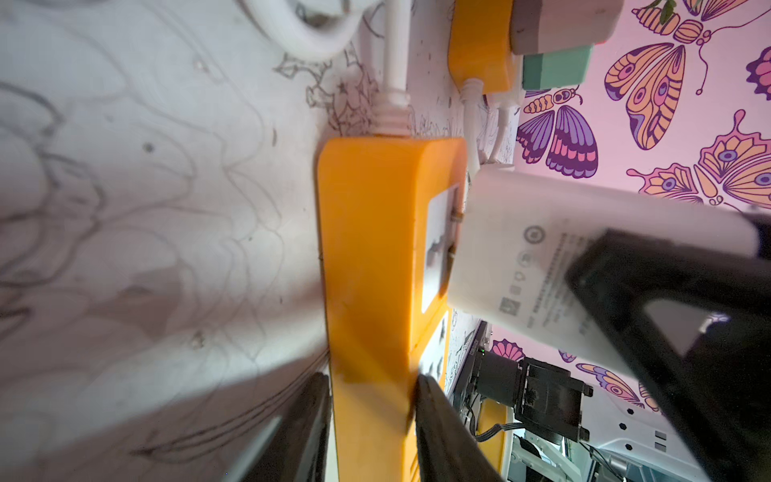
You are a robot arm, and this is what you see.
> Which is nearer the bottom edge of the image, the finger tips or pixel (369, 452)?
pixel (369, 452)
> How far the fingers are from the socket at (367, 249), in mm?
about 52 mm
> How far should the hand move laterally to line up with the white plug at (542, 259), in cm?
4.6 cm right
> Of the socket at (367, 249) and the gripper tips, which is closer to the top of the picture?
the socket at (367, 249)
